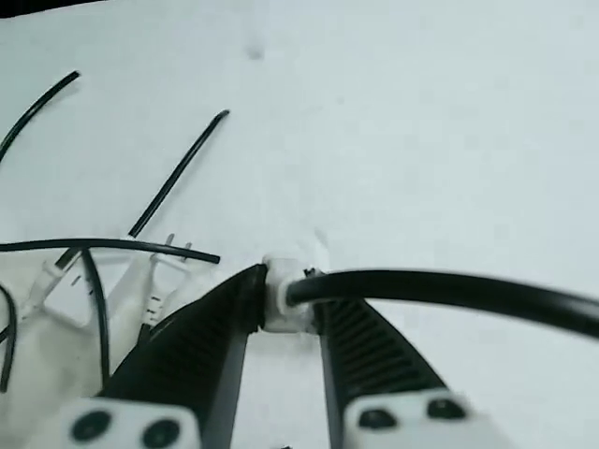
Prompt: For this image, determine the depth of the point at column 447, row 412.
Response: 7.7 cm

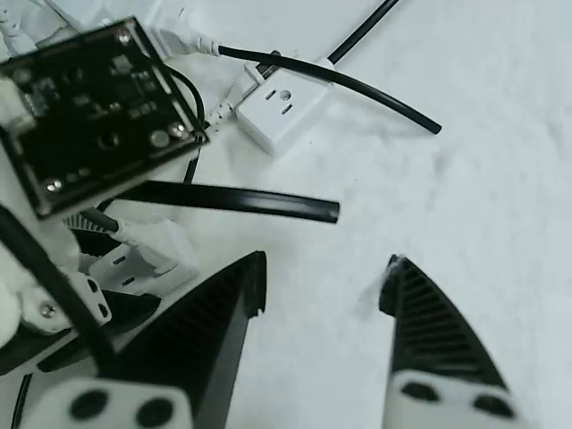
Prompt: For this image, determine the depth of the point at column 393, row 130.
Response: 21.2 cm

